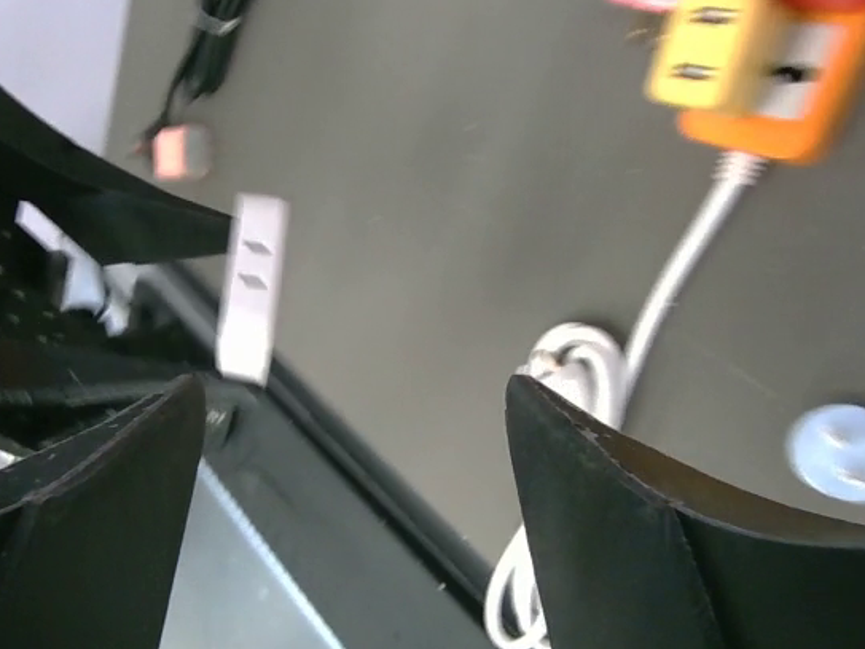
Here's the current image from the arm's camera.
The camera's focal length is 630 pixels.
Input: To close the horizontal gap between the yellow plug and the gripper by moving only the gripper, should it be shifted right or left?
Output: right
Input: Would a sideways shift to the camera's left take the gripper toward or away from the yellow plug?
Output: away from
Input: Is less or more of the white plastic socket block @ column 246, row 340 found on the photo's left half than on its right half?
Output: more
